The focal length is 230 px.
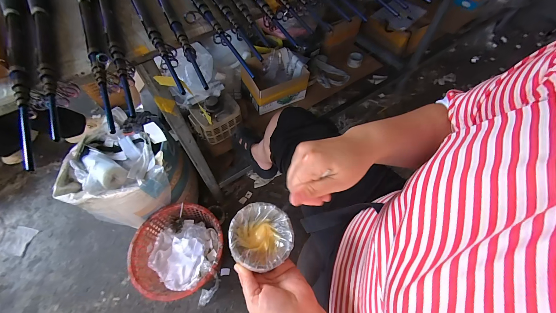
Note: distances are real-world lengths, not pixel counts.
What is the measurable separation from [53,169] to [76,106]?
330mm

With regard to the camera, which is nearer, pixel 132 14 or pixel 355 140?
pixel 355 140

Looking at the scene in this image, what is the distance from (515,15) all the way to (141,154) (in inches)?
103.50

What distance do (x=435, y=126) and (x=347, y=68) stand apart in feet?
3.740

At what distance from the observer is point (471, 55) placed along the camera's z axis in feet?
5.576

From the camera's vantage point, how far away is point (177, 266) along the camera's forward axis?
0.769 meters

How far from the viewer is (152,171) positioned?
70.9 centimetres

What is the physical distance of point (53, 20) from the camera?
0.421m

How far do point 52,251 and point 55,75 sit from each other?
3.323 ft

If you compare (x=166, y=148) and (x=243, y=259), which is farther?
(x=166, y=148)

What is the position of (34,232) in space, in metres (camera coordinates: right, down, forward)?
(-1.047, 0.327, 1.007)

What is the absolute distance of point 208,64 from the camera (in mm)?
1020

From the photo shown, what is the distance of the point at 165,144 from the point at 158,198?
0.176 metres

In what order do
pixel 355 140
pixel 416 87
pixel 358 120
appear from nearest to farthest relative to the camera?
pixel 355 140, pixel 358 120, pixel 416 87

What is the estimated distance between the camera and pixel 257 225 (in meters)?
0.319

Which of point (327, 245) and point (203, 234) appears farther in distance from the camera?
point (203, 234)

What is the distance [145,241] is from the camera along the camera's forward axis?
0.781 metres

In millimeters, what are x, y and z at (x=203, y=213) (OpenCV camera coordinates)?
(-254, 192, 798)

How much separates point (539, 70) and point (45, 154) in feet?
5.696

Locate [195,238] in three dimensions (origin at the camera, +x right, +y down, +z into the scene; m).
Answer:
(-0.275, 0.273, 0.785)

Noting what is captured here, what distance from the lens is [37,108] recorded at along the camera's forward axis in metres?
0.336

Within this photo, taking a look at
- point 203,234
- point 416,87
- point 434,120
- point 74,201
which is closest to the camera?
point 434,120

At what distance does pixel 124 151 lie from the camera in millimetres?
758
